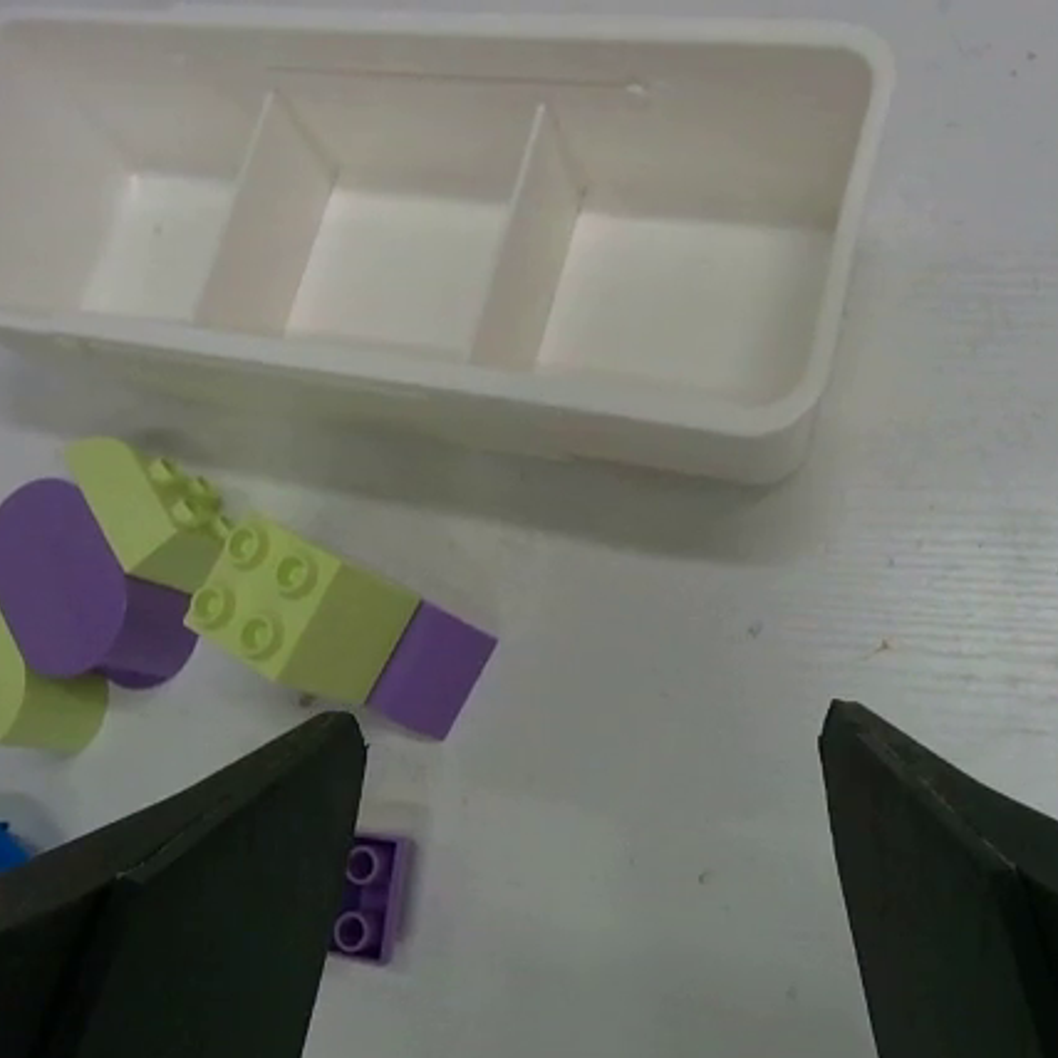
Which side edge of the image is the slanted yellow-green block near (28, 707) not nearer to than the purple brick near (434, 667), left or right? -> right
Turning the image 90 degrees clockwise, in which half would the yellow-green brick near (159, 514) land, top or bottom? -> top
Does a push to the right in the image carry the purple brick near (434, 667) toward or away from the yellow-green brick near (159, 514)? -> away from
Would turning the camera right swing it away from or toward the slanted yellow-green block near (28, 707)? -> away from
